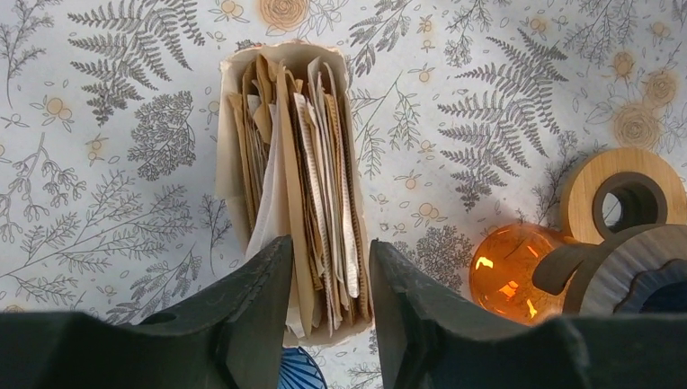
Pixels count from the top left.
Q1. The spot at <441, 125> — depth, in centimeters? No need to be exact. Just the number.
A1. 32

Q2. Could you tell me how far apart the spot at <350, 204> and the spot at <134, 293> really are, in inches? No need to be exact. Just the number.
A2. 8

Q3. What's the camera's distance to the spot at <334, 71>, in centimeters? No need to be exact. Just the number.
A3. 19

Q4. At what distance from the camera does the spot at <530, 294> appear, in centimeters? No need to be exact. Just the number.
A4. 26

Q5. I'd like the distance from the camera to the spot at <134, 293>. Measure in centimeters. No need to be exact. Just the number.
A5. 30

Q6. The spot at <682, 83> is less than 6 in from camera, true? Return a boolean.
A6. false

